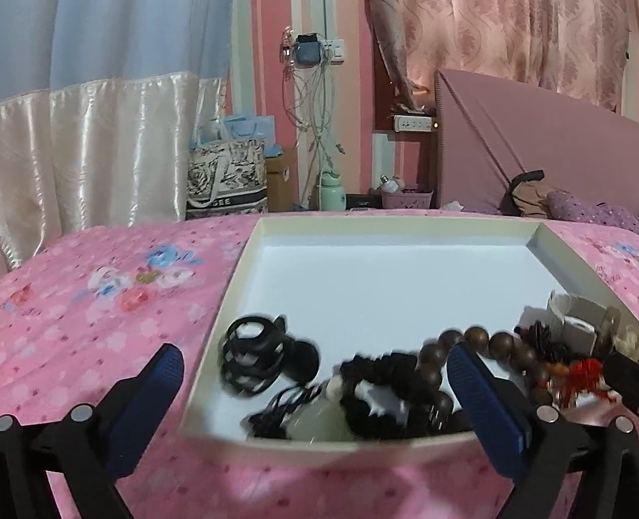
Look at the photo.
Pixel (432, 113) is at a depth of 107 centimeters.
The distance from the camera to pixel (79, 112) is 39 centimeters.
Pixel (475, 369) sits 9 centimeters from the camera.
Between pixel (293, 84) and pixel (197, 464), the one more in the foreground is pixel (197, 464).
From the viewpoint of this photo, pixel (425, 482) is 13 centimeters away.
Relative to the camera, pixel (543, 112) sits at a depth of 99 centimeters.
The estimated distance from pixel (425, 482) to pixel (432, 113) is 121 centimeters.
